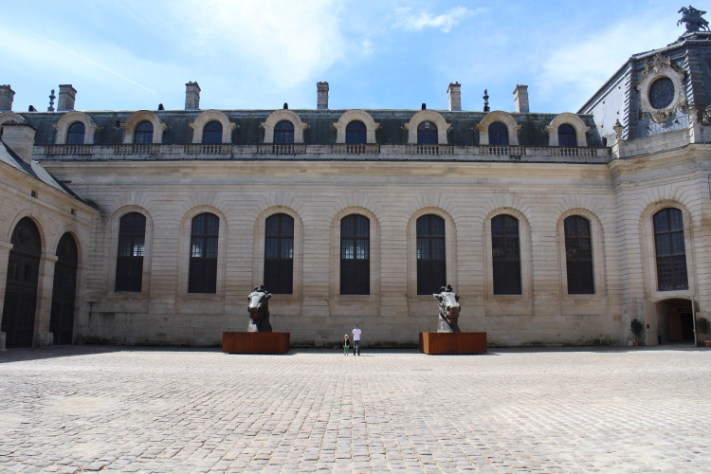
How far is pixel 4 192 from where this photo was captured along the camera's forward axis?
21.8 meters

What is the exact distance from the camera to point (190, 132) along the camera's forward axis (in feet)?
104

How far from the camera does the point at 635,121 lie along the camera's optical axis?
96.1 ft

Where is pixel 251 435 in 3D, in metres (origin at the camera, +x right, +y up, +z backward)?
(-1.41, -2.70, -7.11)

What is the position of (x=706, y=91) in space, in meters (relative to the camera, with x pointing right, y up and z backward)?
(18.57, 7.69, -27.62)

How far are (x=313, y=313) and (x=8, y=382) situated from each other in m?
17.1

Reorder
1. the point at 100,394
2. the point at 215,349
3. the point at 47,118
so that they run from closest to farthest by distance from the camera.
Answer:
the point at 100,394 < the point at 215,349 < the point at 47,118

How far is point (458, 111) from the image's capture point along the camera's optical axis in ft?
108

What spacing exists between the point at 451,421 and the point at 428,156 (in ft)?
75.8

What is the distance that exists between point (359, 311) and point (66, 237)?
51.8ft

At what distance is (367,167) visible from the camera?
95.4 ft

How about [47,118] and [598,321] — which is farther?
[47,118]

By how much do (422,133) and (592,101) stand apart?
1302cm

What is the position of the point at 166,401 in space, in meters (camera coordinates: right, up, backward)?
(-3.45, -3.00, -9.54)

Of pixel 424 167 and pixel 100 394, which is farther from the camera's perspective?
pixel 424 167

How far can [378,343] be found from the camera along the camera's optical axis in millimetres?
27500

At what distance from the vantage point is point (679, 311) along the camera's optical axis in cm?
2831

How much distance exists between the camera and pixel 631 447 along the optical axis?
6.54m

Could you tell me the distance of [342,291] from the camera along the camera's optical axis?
93.6 ft

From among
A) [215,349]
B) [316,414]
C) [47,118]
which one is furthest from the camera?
[47,118]

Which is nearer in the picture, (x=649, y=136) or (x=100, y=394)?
(x=100, y=394)

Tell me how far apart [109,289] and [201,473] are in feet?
84.7

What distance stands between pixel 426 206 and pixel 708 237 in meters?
13.9
